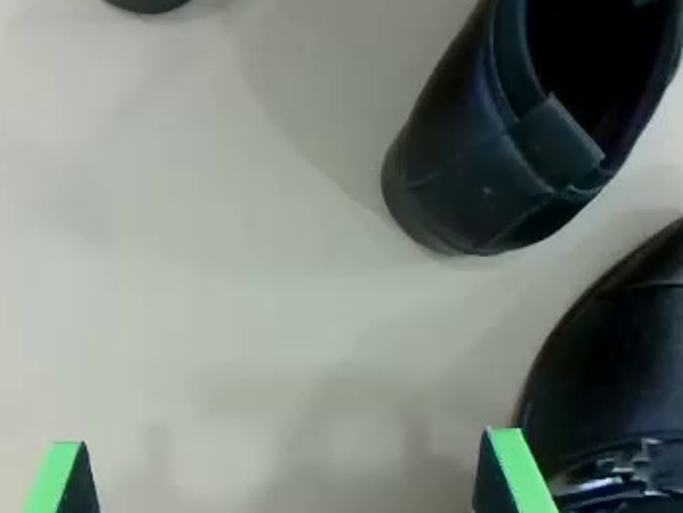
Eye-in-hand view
Looking at this photo, what's the depth of the surface at (113, 460)? No need to be exact. It's 243 millimetres away.
Tell me how far into the scene the surface at (405, 456) sits, measured from the camera. No need to be exact. It's about 270 millimetres away.
From the surface at (113, 460), how far is the surface at (295, 52)? No need to be exact. About 174 millimetres apart.
